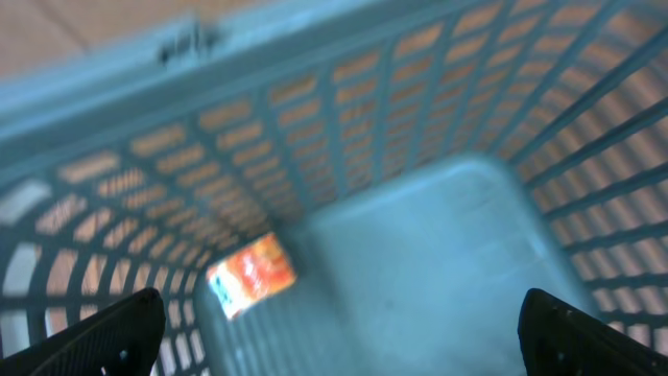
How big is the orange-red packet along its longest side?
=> It's 2.9 inches long.
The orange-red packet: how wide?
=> I'd put it at 2.0 inches.
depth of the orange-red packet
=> It's 12.7 inches away.
